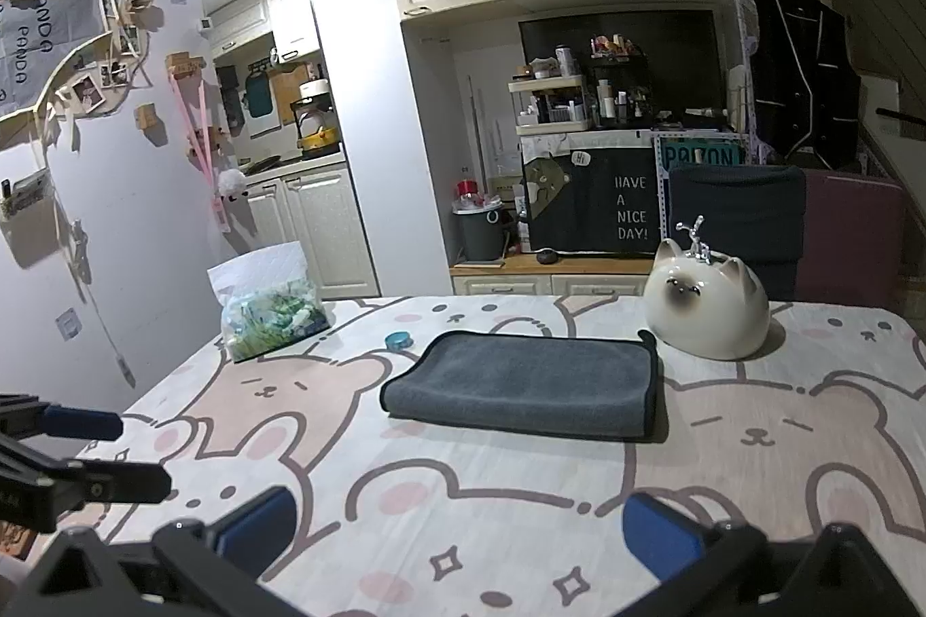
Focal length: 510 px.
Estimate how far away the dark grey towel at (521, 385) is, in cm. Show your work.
Physical span ≈ 30.3 cm
Opposite edges: (383, 385), (657, 385)
Apparent span = 657 − 383 = 274 px
Distance = focal length × physical span / apparent span = 510 × 30.3 / 274 = 56.4 cm
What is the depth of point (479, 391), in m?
0.57
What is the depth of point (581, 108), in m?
1.97
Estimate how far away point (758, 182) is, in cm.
106.2
